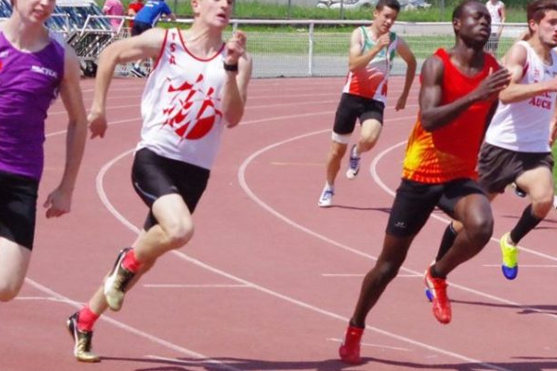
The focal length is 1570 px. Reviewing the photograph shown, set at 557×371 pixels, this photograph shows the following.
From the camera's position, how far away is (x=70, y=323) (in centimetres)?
804

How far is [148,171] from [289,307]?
2301 mm

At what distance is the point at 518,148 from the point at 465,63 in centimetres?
233

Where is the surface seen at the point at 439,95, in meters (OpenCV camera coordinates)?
(0.83, -0.47, 8.07)

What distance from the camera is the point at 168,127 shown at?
25.8 ft

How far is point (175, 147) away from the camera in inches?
310

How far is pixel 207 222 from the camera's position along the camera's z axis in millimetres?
13484

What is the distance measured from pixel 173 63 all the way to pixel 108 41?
68.8ft

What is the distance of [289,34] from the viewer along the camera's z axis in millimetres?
32108

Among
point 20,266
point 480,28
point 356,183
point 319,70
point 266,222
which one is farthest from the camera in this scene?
point 319,70

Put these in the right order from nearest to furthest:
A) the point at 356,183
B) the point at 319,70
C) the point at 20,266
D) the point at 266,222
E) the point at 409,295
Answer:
the point at 20,266, the point at 409,295, the point at 266,222, the point at 356,183, the point at 319,70

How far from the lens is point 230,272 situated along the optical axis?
1109cm

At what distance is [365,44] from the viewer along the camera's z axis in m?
13.9

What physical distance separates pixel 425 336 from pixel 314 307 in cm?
103

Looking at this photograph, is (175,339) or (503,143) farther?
(503,143)

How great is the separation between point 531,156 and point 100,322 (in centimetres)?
320

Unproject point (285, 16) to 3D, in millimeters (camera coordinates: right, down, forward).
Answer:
(220, -5110, 47150)

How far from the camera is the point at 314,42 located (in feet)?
105

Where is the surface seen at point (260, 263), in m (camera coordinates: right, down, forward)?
(-0.13, 0.57, 11.49)

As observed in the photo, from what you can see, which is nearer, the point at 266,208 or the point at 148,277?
the point at 148,277

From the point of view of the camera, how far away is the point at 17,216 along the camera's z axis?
6885 millimetres

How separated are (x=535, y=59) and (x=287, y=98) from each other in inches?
643

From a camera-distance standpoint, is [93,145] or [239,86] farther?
[93,145]
